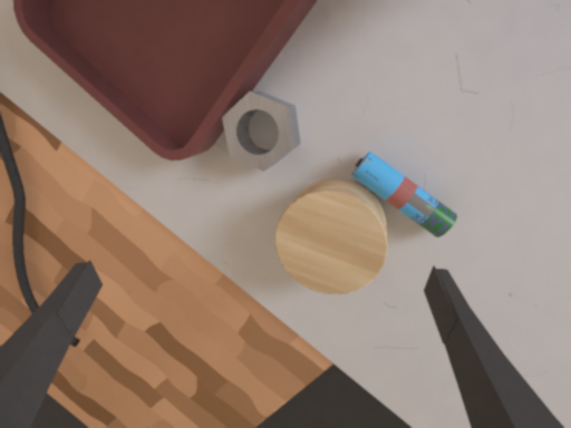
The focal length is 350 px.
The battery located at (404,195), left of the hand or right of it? Right
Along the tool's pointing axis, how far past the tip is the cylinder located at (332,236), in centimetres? 4.2 centimetres
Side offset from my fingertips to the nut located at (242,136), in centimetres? 1.5 centimetres left
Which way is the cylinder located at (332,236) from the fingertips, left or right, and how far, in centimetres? 2.9 centimetres right
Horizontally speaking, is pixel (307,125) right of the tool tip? Yes
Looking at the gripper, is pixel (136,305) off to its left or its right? Left
